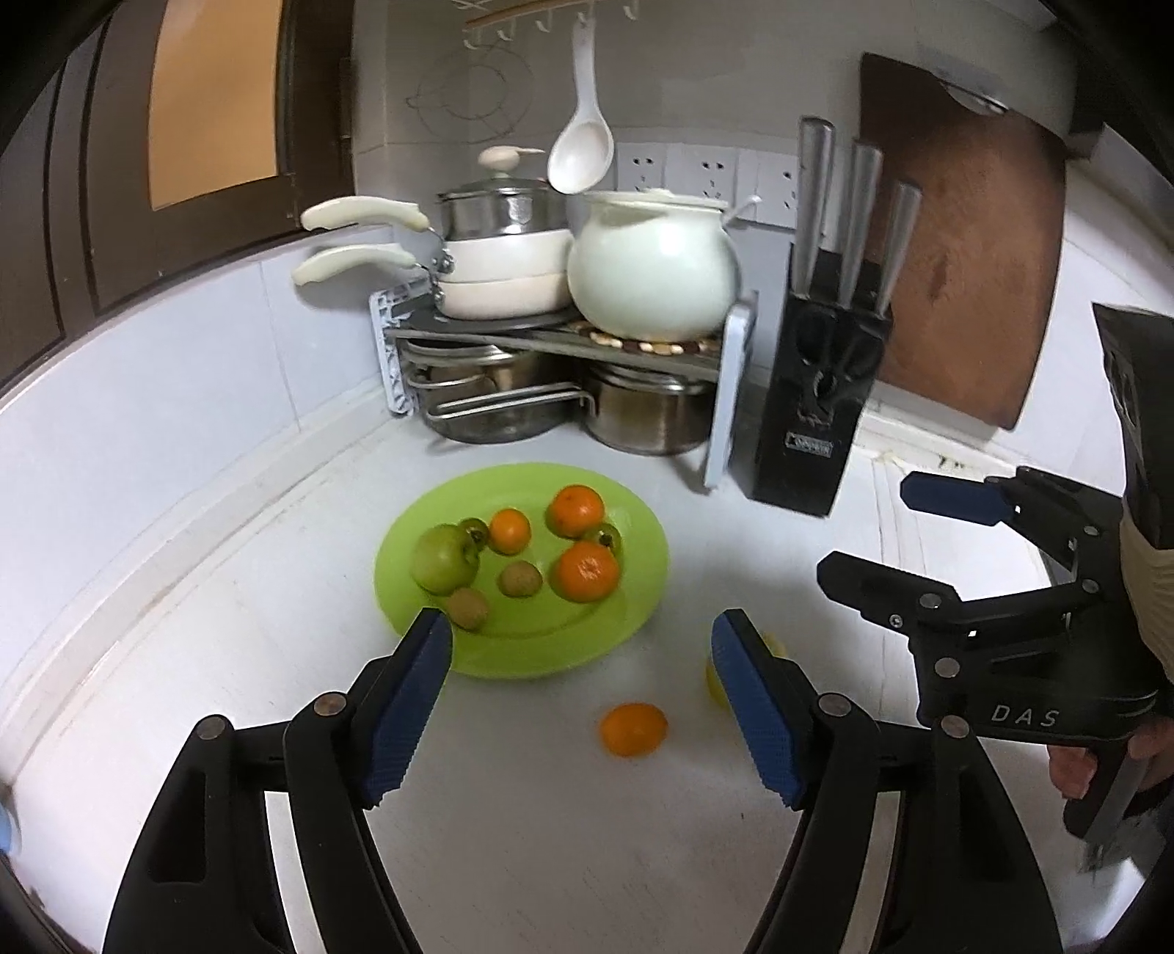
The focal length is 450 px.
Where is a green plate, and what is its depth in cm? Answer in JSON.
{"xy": [544, 634], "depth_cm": 28.6}
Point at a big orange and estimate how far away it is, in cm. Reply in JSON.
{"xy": [577, 508], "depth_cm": 34.4}
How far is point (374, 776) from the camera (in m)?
0.061
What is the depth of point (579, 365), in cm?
47.0
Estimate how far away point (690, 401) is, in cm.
42.8
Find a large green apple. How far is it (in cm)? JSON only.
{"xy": [446, 561], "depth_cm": 29.1}
